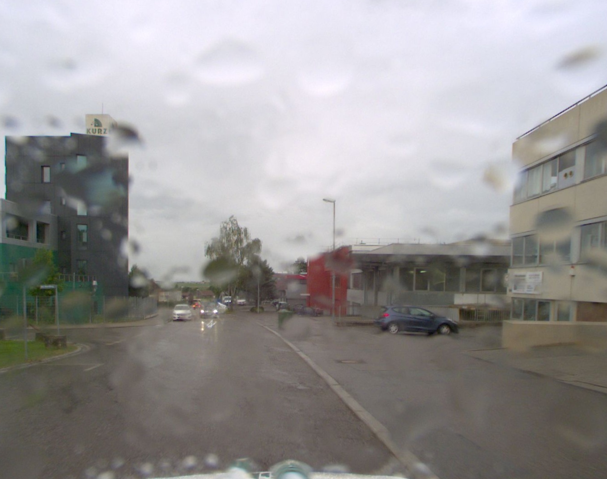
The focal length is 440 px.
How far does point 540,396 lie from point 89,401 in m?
7.13

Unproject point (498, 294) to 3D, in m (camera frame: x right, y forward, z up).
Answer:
(15.46, 36.51, -4.51)

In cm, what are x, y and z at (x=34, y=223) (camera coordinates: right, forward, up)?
(-2921, 4574, 168)

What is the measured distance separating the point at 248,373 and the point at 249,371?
87 mm

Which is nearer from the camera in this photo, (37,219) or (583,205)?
(583,205)

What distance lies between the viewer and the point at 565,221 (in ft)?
66.3

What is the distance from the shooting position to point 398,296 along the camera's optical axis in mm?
35974

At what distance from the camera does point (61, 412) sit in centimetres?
584

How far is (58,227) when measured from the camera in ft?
166

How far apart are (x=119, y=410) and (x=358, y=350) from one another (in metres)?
8.88

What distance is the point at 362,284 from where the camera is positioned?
48481 millimetres

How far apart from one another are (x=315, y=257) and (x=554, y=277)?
51.3m

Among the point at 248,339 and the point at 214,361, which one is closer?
the point at 214,361

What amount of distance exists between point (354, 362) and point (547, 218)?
48.9ft

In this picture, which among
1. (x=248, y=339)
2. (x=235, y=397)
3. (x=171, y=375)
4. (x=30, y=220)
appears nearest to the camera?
(x=235, y=397)

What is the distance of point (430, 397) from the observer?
6.81 metres

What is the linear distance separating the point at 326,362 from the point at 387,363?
1462 mm

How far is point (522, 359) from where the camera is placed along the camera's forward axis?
11.2 meters

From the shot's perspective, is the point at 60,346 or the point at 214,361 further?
the point at 60,346

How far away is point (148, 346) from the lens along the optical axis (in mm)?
15842

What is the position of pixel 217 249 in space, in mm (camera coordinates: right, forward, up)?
(-12692, 63067, -1596)

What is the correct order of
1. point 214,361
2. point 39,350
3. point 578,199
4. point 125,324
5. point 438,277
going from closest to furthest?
point 214,361
point 39,350
point 578,199
point 125,324
point 438,277

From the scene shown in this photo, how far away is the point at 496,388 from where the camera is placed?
24.5 ft
